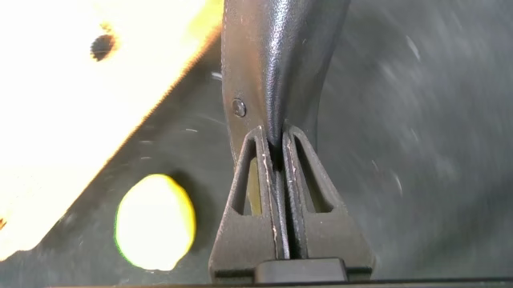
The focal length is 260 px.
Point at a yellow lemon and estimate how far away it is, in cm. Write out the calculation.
Pixel: (155, 222)
Edge pixels: (123, 196), (187, 252)
Size in pixels = √((187 − 123)² + (252 − 196)²) = 85 px
Real size ≈ 8.0 cm
Distance from the camera = focal length × real size / size in pixels = 260 × 8.0 / 85 = 24.5 cm
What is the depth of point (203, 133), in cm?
26.7
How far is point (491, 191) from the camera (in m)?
0.239
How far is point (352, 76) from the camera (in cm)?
24.2
